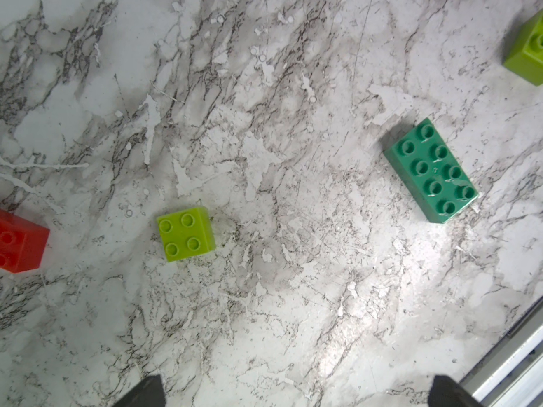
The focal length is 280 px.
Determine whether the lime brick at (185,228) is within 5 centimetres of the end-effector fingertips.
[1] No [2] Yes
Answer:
1
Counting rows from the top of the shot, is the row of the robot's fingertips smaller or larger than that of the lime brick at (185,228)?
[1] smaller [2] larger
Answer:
2
